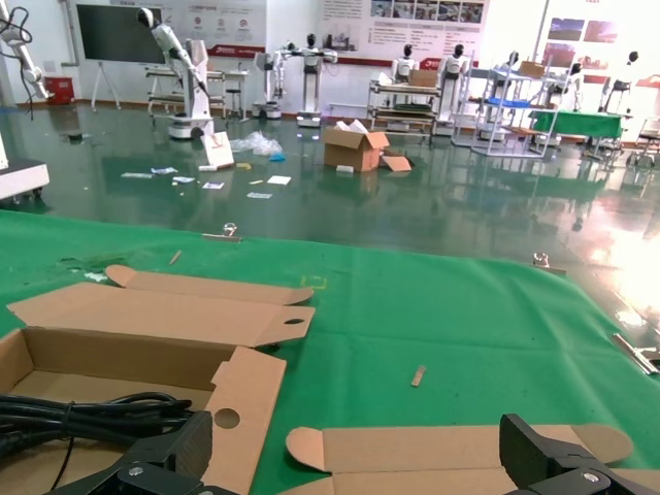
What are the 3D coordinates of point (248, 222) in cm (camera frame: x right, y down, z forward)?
(-59.7, -19.8, 287.3)

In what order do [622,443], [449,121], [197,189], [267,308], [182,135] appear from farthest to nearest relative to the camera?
1. [449,121]
2. [182,135]
3. [197,189]
4. [267,308]
5. [622,443]

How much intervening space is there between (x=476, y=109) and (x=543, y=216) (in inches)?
108.16

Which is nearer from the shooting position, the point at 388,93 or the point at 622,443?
the point at 622,443

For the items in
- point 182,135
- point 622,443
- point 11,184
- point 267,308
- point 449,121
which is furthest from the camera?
point 449,121

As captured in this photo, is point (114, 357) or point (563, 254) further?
point (563, 254)

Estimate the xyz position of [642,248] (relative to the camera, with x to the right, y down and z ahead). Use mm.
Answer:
(2214, -15, 2846)

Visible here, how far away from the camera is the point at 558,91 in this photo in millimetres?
4895

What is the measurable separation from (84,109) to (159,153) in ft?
8.123

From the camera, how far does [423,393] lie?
0.432 meters

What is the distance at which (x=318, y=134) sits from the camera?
5.492m

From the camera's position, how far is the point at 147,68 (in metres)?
5.459

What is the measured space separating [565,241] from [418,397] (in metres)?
2.941

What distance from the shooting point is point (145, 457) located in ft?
0.367

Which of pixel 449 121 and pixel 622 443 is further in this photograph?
pixel 449 121

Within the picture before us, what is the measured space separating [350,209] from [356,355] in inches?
109.76

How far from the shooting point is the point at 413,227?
2965 mm

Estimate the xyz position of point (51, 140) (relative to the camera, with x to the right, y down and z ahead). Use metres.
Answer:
(-3.013, -1.173, 4.282)

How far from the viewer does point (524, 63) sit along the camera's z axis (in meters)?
4.834

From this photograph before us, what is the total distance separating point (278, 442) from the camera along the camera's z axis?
35.8 cm

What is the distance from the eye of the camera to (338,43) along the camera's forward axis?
551.9 centimetres

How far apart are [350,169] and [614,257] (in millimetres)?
2405

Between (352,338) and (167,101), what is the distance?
6.035m
